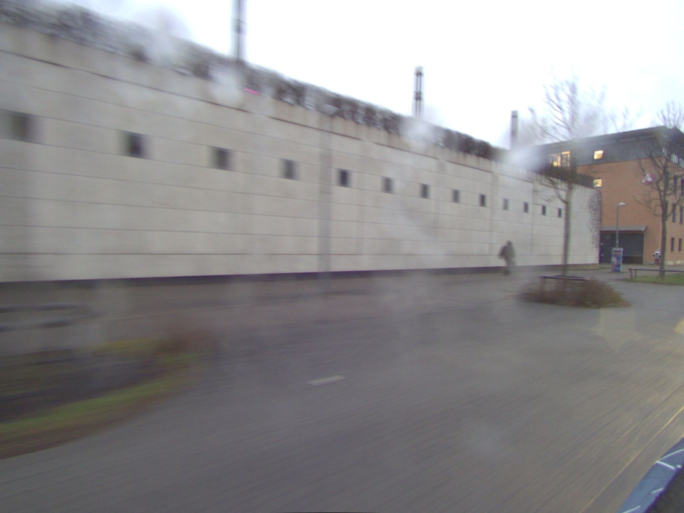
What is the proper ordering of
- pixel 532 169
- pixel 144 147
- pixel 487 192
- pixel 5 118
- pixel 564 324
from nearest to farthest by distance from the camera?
pixel 5 118
pixel 564 324
pixel 144 147
pixel 487 192
pixel 532 169

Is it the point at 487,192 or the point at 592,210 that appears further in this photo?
the point at 592,210

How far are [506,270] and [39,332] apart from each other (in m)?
19.5

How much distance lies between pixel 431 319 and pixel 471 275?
37.1ft

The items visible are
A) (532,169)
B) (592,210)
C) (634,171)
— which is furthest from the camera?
(634,171)

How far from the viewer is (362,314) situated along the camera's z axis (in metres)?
8.03

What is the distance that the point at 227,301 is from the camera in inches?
346

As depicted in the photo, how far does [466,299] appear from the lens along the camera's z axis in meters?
10.9

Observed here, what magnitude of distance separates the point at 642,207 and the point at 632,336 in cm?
4807

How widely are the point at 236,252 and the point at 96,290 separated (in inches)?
163

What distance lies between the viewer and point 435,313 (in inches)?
340

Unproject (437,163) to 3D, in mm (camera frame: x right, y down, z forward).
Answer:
(4269, -4009, 19134)

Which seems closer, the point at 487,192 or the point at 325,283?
the point at 325,283

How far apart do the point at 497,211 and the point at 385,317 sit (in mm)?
16871

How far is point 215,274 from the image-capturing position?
12280 millimetres

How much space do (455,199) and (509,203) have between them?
16.5 ft

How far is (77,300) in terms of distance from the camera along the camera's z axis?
314 inches

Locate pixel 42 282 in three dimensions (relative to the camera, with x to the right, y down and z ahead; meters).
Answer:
(-6.81, 0.57, 9.47)

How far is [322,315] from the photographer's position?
779 cm

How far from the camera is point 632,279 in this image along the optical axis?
789 inches

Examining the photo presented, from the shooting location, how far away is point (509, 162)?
2329 centimetres

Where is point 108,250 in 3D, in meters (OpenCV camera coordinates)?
(-5.81, -0.14, 10.41)

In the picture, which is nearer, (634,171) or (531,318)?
(531,318)
